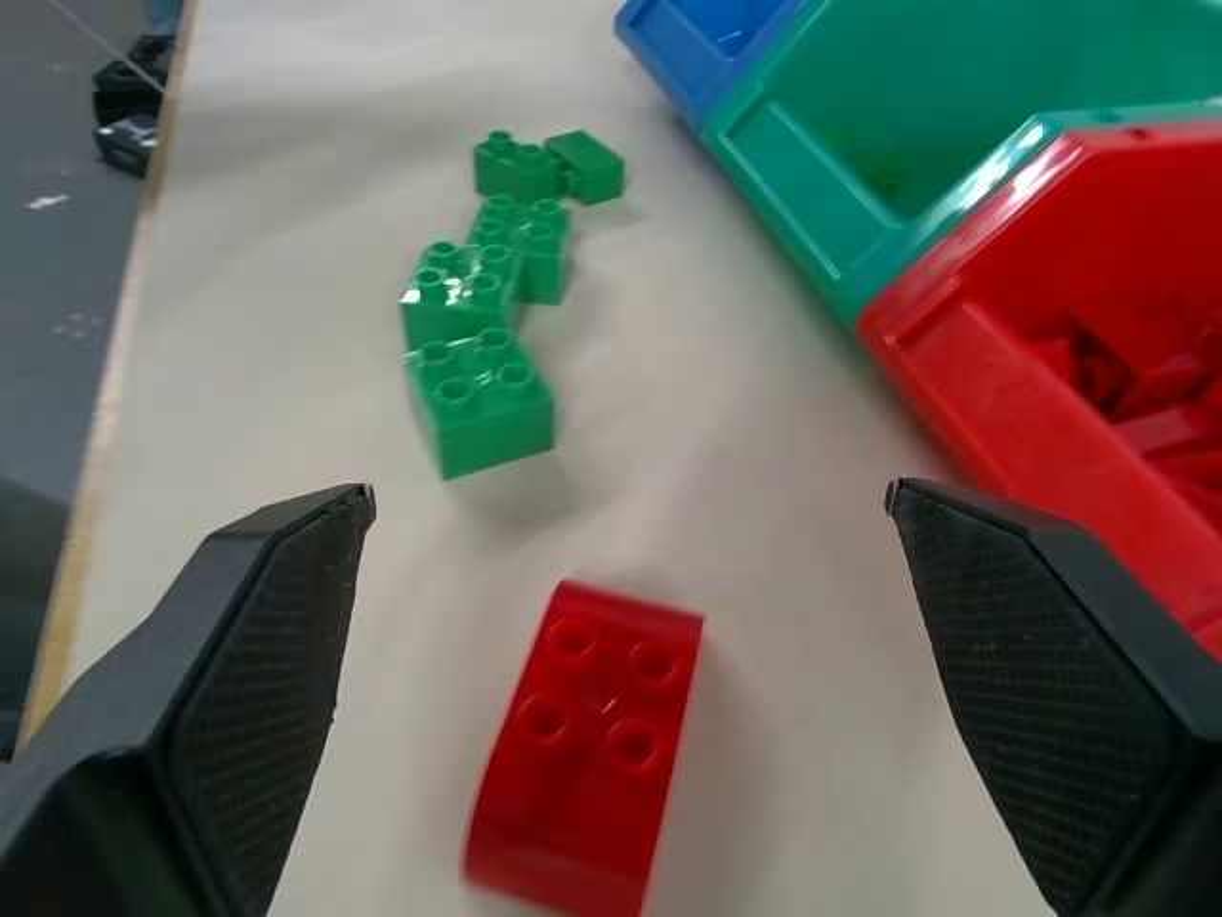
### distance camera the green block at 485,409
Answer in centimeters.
About 18.8 cm.

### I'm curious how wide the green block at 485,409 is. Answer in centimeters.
Roughly 3.2 cm.

